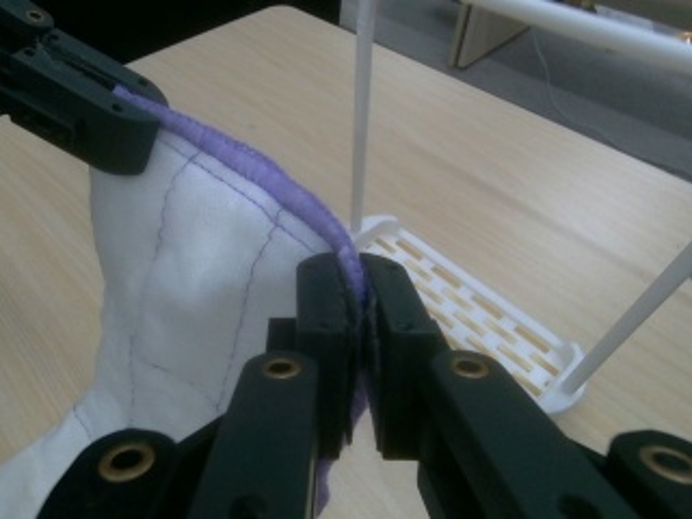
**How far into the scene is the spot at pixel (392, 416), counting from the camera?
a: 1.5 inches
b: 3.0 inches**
b

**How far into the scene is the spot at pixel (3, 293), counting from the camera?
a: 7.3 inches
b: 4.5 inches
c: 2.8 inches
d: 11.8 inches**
d

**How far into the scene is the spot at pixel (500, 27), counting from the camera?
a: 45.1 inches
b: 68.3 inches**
b

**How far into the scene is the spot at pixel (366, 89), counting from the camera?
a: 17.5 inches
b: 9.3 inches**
b

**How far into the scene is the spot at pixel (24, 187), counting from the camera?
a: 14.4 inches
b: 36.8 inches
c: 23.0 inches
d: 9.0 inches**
a

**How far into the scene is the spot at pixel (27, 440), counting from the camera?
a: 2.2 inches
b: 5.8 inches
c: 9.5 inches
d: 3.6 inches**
c

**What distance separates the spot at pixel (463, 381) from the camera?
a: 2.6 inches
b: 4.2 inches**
a

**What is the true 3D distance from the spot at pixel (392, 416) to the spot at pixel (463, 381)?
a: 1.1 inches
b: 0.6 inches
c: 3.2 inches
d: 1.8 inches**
b

